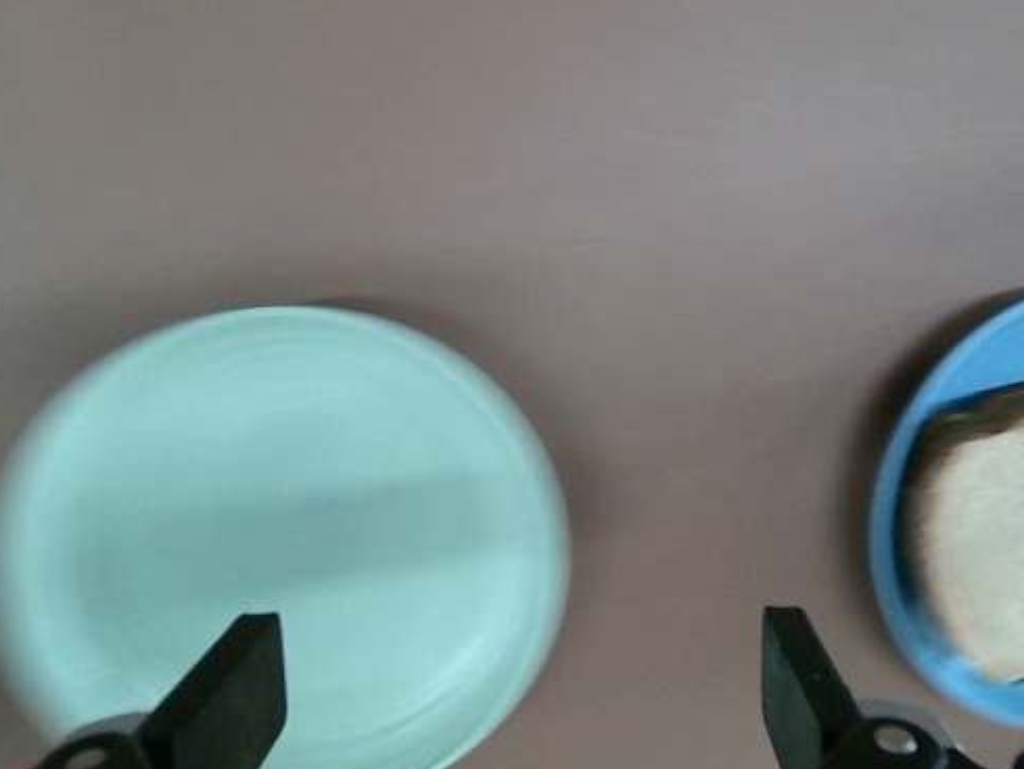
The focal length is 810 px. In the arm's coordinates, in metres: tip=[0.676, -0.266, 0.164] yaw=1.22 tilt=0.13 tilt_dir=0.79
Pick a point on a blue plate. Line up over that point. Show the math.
Blue plate: pixel (897, 588)
Spot straight below the gripper: (508, 433)
Offset right in the picture ≈ 0.162 m
Offset up in the picture ≈ -0.079 m
Picture right, in the arm's axes = (cos(yaw), sin(yaw)) = (cos(1.22), sin(1.22)) = (0.344, 0.939)
Picture up, in the arm's axes = (-sin(yaw), cos(yaw)) = (-0.939, 0.344)
Move = offset right · picture right + offset up · picture up = 0.162 · (0.344, 0.939) + (-0.079) · (-0.939, 0.344) = (0.130, 0.125) m
New position = tip + move = (0.676, -0.266) + (0.130, 0.125) = (0.806, -0.141) m
Length of the move = √(0.130² + 0.125²) = 0.180 m
Already lined up (within 0.02 m)? 0.180 ≥ 0.02, so no
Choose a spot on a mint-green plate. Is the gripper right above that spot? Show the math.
Mint-green plate: pixel (270, 544)
Spot straight below the gripper: (508, 433)
Offset right in the picture ≈ -0.096 m
Offset up in the picture ≈ -0.045 m
Picture right, in the arm's axes = (cos(yaw), sin(yaw)) = (cos(1.22), sin(1.22)) = (0.344, 0.939)
Picture up, in the arm's axes = (-sin(yaw), cos(yaw)) = (-0.939, 0.344)
Move = offset right · picture right + offset up · picture up = -0.096 · (0.344, 0.939) + (-0.045) · (-0.939, 0.344) = (0.009, -0.106) m
New position = tip + move = (0.676, -0.266) + (0.009, -0.106) = (0.685, -0.372) m
Length of the move = √(0.009² + (-0.106)²) = 0.106 m
Lined up (within 0.02 m)? 0.106 ≥ 0.02, so no
